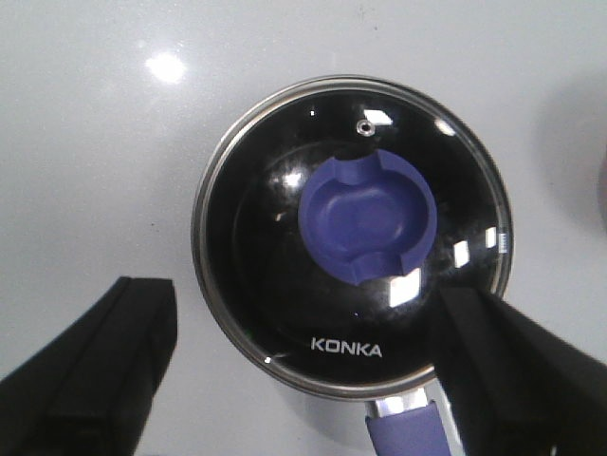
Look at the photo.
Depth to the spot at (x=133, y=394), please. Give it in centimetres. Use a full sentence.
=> Relative to the camera, the spot at (x=133, y=394) sits at a depth of 8.0 centimetres.
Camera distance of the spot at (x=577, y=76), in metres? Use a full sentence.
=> From where the picture was taken, the spot at (x=577, y=76) is about 0.364 metres away.
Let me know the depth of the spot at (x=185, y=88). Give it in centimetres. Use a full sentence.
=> In camera coordinates, the spot at (x=185, y=88) has a depth of 35.0 centimetres.
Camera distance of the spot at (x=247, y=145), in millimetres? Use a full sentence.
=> Looking through the camera, the spot at (x=247, y=145) is about 254 millimetres away.
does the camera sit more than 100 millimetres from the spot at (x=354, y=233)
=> yes
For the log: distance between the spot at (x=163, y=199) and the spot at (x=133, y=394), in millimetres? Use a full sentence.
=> The segment joining the spot at (x=163, y=199) and the spot at (x=133, y=394) has a length of 271 millimetres.
